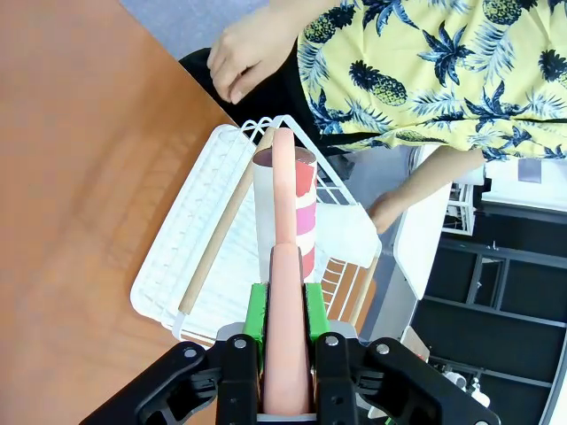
From the look of it, the handle seen at 288,355 is 11 cm from the camera.
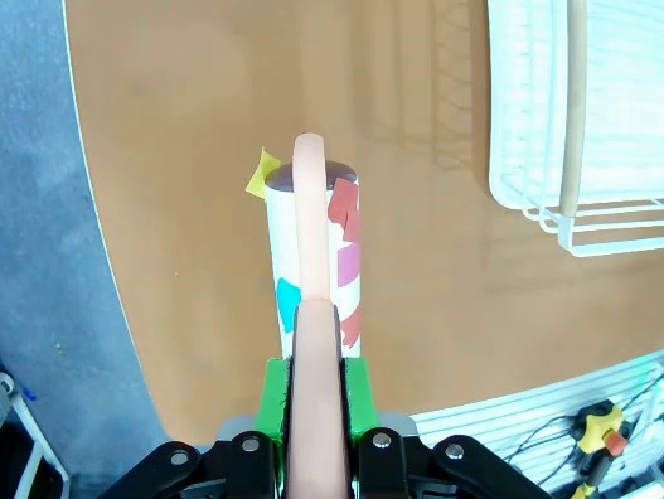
From the look of it, the table seen at 200,106 is 36 cm from the camera.
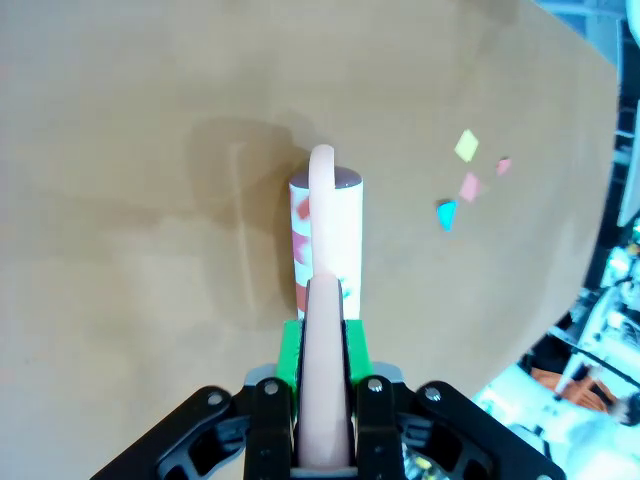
From the look of it, the lint roller seen at 326,230 is 15 cm from the camera.
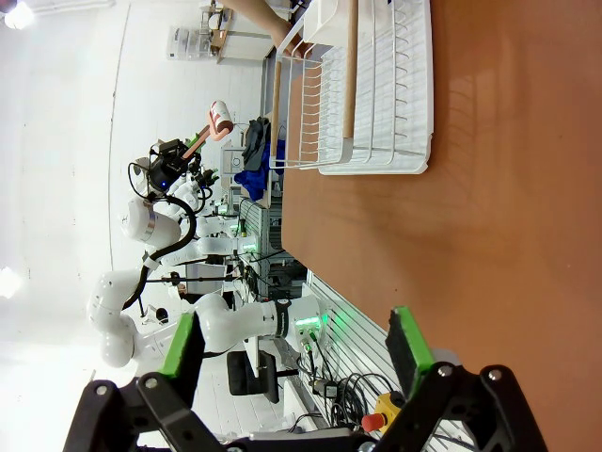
From the look of it, point 37,274 is 326 cm from the camera.
